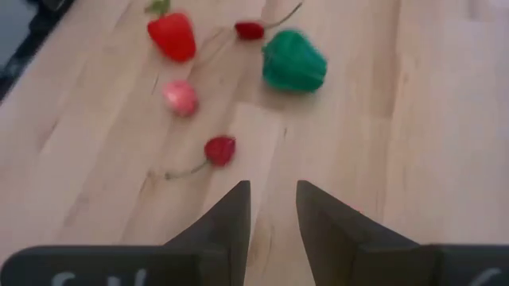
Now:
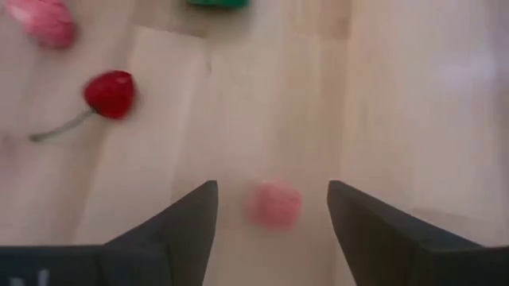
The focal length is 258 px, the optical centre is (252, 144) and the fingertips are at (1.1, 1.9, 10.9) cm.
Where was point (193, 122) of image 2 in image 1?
[273, 172]
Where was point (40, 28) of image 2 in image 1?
[180, 105]
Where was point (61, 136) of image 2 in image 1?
[185, 176]
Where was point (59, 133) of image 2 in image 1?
[187, 174]
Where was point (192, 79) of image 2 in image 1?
[273, 142]
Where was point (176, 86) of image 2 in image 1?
[262, 146]
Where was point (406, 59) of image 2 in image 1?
[441, 135]
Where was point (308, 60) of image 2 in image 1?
[360, 133]
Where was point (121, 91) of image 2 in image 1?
[228, 149]
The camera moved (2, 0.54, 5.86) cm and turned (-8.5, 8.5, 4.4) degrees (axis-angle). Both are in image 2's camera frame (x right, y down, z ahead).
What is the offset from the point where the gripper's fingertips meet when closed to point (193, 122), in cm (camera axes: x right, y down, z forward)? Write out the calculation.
In image 1: (273, 172)
Lens distortion: small
Without the rotation = (273, 172) rotated by (8.5, -8.5, -4.4) degrees = (235, 133)
Disparity in x = 235 - 193 = 42 px
Pixels from centre = 235 - 252 = -17 px
Depth = (focal length * move right - pixels from centre * move ahead) / disparity = (258 * 2 - (-17) * 5.86) / 42 = (516 - (-99.62)) / 42 = 615.62 / 42 = 14.7 cm
Right of the camera = (x - centre x) * depth / focal length = (193 - 252) * 14.7 / 258 = -3.4 cm
Down from the camera = (y - centre y) * depth / focal length = (122 - 144) * 14.7 / 258 = -1.3 cm
Offset = (right, down, depth) - fingertips = (-3.4, -1.3, 14.7) - (1.1, 1.9, 10.9) = (-4.5, -3.2, 3.8) cm
Would closing now pinch that exact spot? no
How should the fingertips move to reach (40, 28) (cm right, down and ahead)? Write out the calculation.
In image 1: (180, 105)
Lens distortion: small
Without the rotation = (180, 105) rotated by (8.5, -8.5, -4.4) degrees = (129, 69)
Disparity in x = 129 - 40 = 89 px
Pixels from centre = 129 - 252 = -123 px
Depth = (focal length * move right - pixels from centre * move ahead) / disparity = (258 * 2 - (-123) * 5.86) / 89 = (516 - (-720.78)) / 89 = 1236.78 / 89 = 13.9 cm
Right of the camera ≈ -11.5 cm
Down from the camera ≈ -6.4 cm
Offset = (right, down, depth) - fingertips = (-11.5, -6.4, 13.9) - (1.1, 1.9, 10.9) = (-12.6, -8.3, 3.0) cm
Would closing now pinch that exact spot? no
